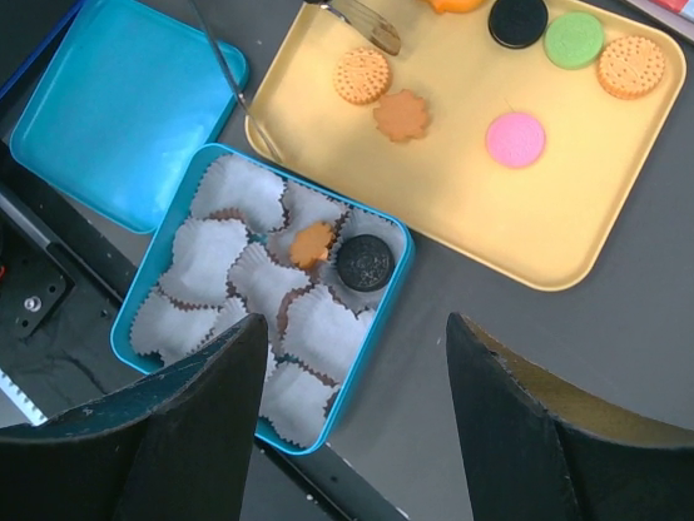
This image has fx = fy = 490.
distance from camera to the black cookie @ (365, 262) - 38.1 centimeters
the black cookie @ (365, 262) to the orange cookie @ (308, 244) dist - 4.6 centimeters
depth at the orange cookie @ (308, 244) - 38.2 centimeters
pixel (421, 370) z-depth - 37.8 centimeters
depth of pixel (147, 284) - 39.5 centimeters
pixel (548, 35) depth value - 37.1 centimeters
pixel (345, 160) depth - 40.4 centimeters
